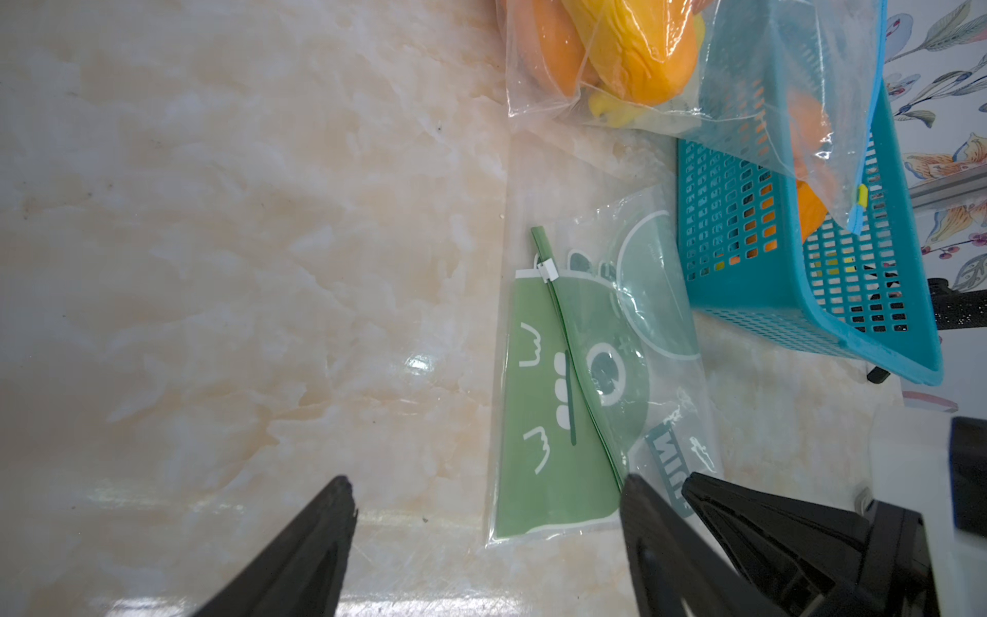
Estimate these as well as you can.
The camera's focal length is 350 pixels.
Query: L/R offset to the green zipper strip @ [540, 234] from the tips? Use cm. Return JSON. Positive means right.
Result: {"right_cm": 3.8}
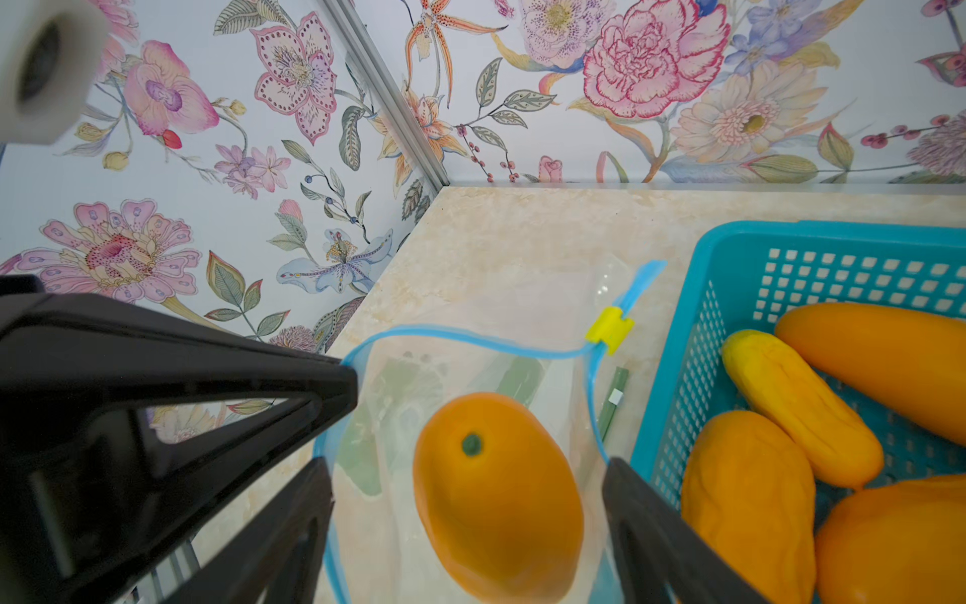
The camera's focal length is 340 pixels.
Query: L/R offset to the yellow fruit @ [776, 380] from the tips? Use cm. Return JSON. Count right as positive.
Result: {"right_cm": 23.3}
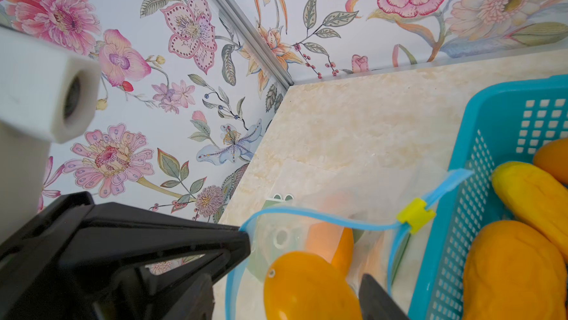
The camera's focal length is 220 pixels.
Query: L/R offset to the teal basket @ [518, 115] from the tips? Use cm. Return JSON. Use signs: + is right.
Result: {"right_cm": 26.6}
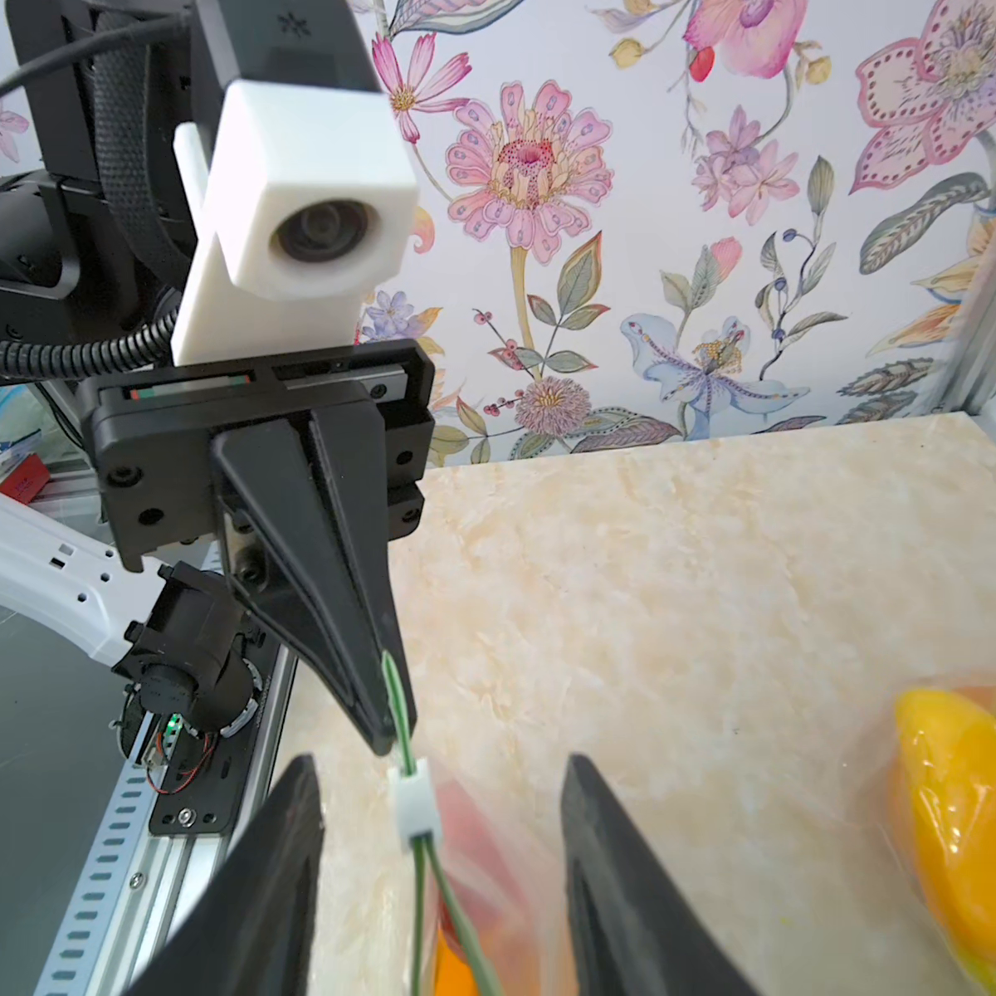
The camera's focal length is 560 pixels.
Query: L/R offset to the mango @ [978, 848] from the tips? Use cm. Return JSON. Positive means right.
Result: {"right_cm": 24.5}
